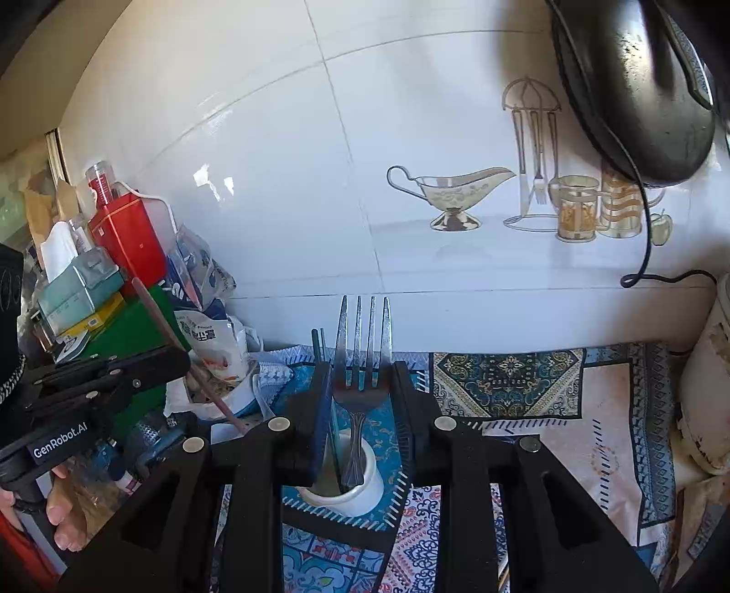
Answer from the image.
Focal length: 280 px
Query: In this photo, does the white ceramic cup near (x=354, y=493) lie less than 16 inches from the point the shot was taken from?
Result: Yes
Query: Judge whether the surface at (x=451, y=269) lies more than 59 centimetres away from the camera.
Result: No
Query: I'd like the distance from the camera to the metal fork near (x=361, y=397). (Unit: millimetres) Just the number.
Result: 115
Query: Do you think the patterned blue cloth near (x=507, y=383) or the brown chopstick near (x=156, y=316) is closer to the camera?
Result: brown chopstick
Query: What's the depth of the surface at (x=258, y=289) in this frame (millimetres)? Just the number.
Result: 436
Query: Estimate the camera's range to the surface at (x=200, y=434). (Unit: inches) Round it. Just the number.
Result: 14
